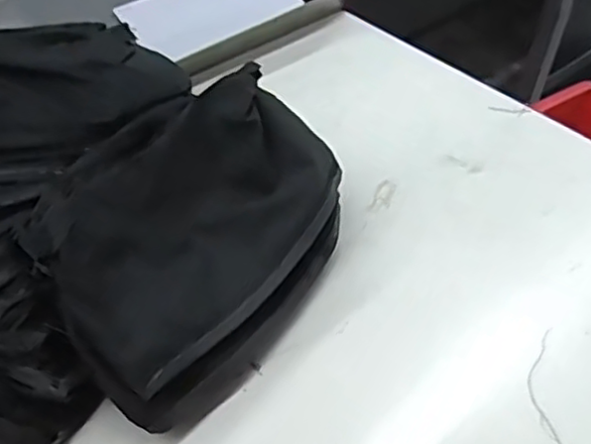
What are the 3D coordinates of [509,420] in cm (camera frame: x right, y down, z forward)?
(12.3, 11.5, 39.7)

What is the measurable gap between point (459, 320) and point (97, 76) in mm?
317

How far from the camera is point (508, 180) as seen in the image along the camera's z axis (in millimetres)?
554

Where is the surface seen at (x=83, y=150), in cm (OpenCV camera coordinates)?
(-14.6, -4.9, 46.6)

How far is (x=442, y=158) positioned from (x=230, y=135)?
198 millimetres

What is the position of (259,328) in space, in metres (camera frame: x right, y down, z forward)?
(-0.023, 0.066, 0.420)

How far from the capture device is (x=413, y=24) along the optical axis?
186.6 centimetres

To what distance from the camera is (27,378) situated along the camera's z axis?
36.3cm

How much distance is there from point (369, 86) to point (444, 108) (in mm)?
74

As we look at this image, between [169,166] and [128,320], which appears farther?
[169,166]

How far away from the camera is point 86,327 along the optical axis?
0.367m

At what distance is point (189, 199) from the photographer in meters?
0.459

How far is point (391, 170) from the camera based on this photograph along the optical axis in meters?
0.558

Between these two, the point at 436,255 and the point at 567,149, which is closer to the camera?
the point at 436,255

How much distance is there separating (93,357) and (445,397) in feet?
0.674

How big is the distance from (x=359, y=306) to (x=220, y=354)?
10.4 centimetres

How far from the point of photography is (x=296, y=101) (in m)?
0.610

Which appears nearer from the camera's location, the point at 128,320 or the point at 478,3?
the point at 128,320

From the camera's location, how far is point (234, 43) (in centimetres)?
65.3

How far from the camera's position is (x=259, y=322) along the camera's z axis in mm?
419

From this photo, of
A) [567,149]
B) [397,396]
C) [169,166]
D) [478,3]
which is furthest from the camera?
[478,3]

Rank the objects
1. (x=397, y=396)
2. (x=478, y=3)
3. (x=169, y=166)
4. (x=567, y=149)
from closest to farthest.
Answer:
1. (x=397, y=396)
2. (x=169, y=166)
3. (x=567, y=149)
4. (x=478, y=3)

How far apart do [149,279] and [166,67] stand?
0.771 feet
